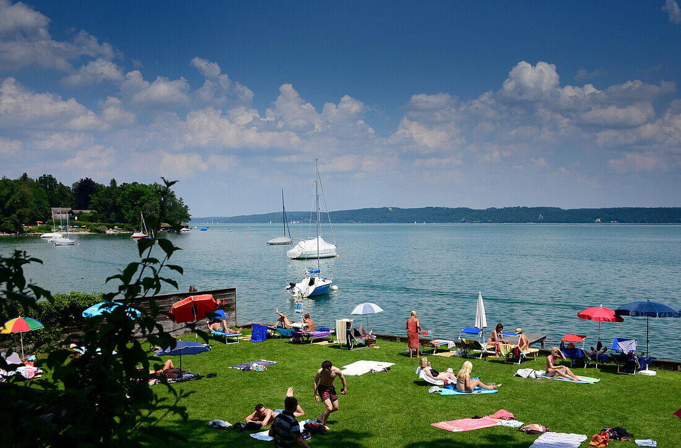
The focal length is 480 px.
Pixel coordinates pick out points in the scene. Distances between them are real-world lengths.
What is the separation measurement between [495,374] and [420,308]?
2303 centimetres

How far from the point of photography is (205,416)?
1116cm

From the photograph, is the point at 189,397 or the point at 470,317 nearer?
the point at 189,397

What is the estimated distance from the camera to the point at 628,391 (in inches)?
527

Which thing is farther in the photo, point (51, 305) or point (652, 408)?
point (51, 305)

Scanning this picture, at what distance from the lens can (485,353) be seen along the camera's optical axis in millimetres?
17797

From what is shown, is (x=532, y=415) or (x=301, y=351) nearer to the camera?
(x=532, y=415)

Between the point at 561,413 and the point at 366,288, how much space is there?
39026 mm

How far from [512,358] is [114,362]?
1653 cm

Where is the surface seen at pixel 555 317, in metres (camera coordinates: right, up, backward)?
(15.52, -6.72, -34.41)

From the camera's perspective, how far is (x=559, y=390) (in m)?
13.5

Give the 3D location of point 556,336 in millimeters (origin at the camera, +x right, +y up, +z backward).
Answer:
(12835, -6685, -28375)

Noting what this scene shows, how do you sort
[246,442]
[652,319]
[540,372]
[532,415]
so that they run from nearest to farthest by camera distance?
[246,442], [532,415], [540,372], [652,319]

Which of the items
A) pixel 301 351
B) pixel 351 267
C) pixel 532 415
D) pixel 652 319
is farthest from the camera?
pixel 351 267

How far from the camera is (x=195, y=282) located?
55.2 m

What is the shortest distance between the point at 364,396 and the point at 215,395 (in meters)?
4.02

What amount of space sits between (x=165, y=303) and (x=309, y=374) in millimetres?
7054

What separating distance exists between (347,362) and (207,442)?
758cm

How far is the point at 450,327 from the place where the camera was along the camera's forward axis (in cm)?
3083

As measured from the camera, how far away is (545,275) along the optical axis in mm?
60281

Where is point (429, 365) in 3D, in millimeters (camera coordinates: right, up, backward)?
(2704, -4275, -14414)

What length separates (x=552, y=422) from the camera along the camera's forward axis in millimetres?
10953

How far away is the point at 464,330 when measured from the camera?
62.0 ft
